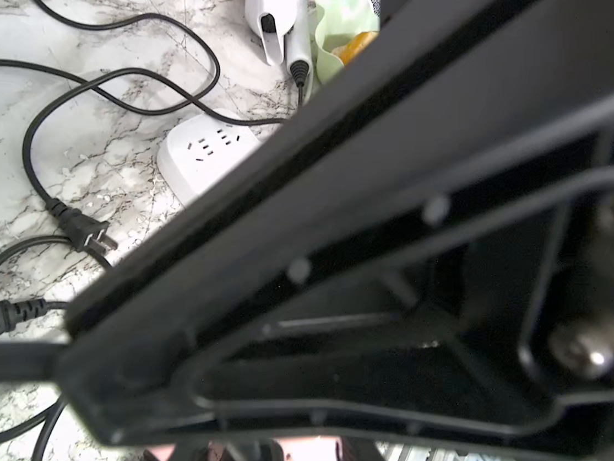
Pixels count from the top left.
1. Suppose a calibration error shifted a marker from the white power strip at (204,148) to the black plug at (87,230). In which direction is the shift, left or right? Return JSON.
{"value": "left"}
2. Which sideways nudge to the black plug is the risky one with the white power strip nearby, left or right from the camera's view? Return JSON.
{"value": "right"}
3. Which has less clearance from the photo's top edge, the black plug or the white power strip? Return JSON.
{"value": "the white power strip"}
